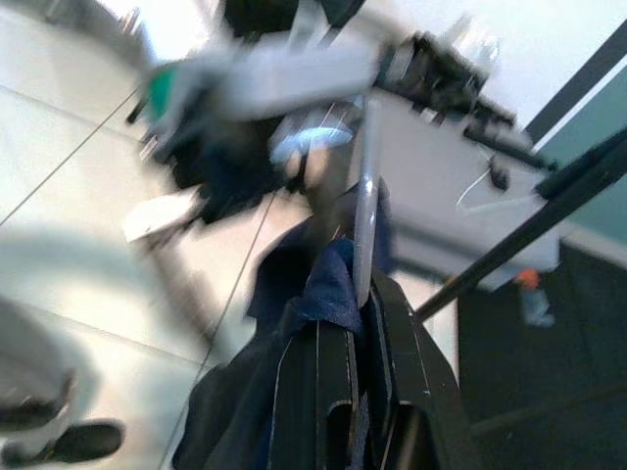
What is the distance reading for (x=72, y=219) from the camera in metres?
0.933

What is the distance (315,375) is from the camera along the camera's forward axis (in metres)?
0.068

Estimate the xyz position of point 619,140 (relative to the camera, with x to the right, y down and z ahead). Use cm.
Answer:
(19.4, -5.7, 24.9)

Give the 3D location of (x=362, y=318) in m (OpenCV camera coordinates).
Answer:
(0.011, 0.019, 0.084)

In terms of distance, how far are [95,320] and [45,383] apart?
38.5 cm

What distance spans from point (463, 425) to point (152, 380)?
854 mm

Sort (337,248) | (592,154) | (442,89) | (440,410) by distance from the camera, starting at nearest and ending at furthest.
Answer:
(440,410), (337,248), (592,154), (442,89)

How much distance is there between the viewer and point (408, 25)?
1003 millimetres

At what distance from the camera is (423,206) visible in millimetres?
829

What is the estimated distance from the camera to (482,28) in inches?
37.49

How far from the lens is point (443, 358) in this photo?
75 millimetres

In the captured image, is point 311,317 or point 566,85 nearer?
point 311,317

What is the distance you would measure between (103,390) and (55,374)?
12.43 inches

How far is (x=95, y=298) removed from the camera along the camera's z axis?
853 millimetres

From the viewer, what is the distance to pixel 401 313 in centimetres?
8.3

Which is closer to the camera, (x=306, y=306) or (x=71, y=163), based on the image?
(x=306, y=306)

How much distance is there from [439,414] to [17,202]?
110.9 cm

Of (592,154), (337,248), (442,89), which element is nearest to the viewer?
(337,248)

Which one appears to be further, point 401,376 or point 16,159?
point 16,159

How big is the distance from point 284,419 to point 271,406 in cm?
1.7

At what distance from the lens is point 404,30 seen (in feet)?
3.326

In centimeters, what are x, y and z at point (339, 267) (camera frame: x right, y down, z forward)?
(0.6, 0.8, 9.2)
